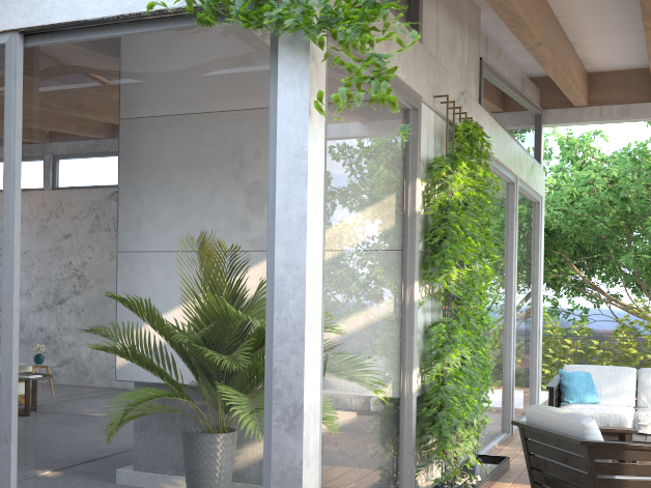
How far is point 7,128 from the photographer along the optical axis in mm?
4629

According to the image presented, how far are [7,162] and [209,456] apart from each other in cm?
183

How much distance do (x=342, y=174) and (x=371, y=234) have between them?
573mm

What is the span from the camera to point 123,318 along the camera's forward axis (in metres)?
4.44

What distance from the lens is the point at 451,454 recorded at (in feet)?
19.5

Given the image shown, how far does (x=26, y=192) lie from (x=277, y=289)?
5.07 ft

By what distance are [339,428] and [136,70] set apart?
2038 millimetres

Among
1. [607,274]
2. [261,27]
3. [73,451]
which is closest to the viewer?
[261,27]

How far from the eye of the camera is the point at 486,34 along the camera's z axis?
9.00 m

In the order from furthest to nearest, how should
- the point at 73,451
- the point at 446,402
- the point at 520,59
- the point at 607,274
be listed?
the point at 607,274 > the point at 520,59 > the point at 446,402 > the point at 73,451

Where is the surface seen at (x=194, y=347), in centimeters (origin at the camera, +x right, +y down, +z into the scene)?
(-62, 49, 430)

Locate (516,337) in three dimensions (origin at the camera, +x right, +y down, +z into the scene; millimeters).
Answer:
(2051, 1011, 10080)

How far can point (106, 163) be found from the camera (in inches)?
178

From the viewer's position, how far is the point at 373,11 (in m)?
3.85

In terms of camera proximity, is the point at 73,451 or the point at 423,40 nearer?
the point at 73,451

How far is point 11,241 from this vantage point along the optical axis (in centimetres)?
458

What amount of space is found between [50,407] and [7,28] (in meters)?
1.95

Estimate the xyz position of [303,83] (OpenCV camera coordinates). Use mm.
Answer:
(-101, -700, 4080)

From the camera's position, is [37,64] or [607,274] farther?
[607,274]

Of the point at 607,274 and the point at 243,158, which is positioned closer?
the point at 243,158

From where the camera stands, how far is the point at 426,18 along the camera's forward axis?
6.20 meters

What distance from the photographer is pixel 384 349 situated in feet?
17.6

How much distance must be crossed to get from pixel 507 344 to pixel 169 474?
19.0ft
